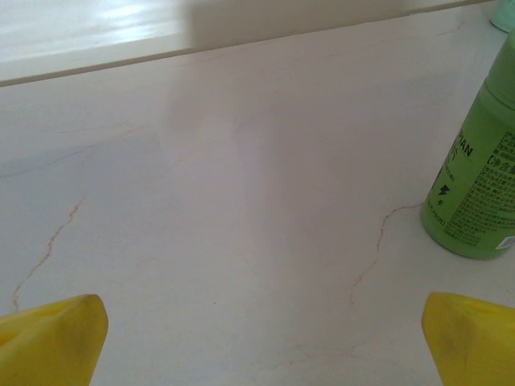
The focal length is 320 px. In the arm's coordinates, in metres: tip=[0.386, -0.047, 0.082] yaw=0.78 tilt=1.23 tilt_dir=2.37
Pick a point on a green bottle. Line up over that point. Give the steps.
Green bottle: pixel (475, 177)
Where the gripper would land: (272, 376)
Error right in the image: about 0.097 m
Error up in the image: about 0.066 m
Image right, in the arm's axes = (cos(yaw), sin(yaw)) = (cos(0.78), sin(0.78)) = (0.711, 0.703)
Image up, in the arm's axes = (-sin(yaw), cos(yaw)) = (-0.703, 0.711)
Move = error right * image right + error up * image up = 0.097 * (0.711, 0.703) + 0.066 * (-0.703, 0.711) = (0.023, 0.115) m
Target = tip + move = (0.386, -0.047) + (0.023, 0.115) = (0.409, 0.068) m
Distance to move = sqrt(0.023^2 + 0.115^2) = 0.117 m
Lined up already (within 0.02 m)? 0.117 >= 0.02, so no
